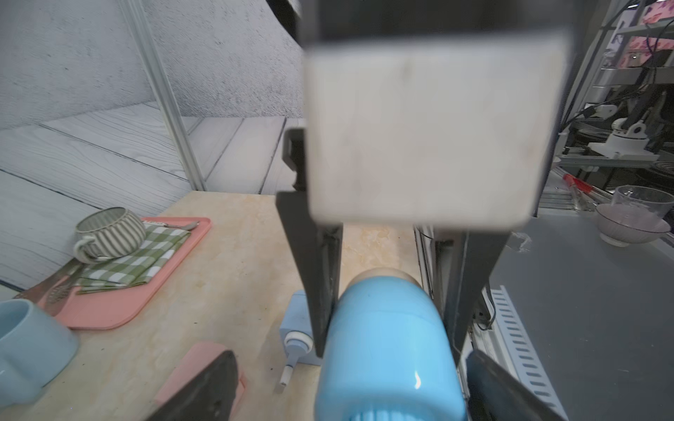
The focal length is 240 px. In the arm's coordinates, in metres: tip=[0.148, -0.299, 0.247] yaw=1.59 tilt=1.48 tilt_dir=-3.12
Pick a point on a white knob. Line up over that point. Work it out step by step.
White knob: at (288, 375)
Spot straight below the gripper: (345, 356)
Error right in the image ≈ -0.078 m
Error up in the image ≈ 0.104 m (measured parallel to the ground, though from here the point appears below the landing spot)
Image right, in the arm's axes = (cos(yaw), sin(yaw)) = (cos(1.59), sin(1.59)) = (-0.019, 1.000)
Image up, in the arm's axes = (-sin(yaw), cos(yaw)) = (-1.000, -0.019)
Move = error right * image right + error up * image up = -0.078 * (-0.019, 1.000) + 0.104 * (-1.000, -0.019) = (-0.103, -0.080) m
Goal = tip + move = (0.148, -0.299) + (-0.103, -0.080) = (0.045, -0.379) m
Length of the move = sqrt((-0.103)^2 + (-0.080)^2) = 0.130 m
Lined up already (within 0.02 m)? 0.130 >= 0.02, so no
